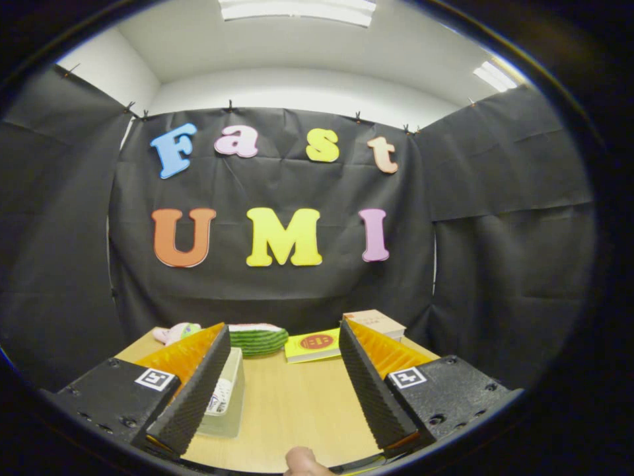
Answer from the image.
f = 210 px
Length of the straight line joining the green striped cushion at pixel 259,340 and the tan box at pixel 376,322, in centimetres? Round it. They're about 48 centimetres apart.
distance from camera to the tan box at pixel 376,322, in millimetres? Its depth is about 808 millimetres.
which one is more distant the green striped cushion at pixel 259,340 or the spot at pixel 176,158 It's the spot at pixel 176,158.
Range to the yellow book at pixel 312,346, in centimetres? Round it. Close to 72 centimetres.
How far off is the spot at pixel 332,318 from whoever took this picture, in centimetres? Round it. Depth: 103 centimetres.
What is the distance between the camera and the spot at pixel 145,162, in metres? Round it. Estimated at 0.86 metres.
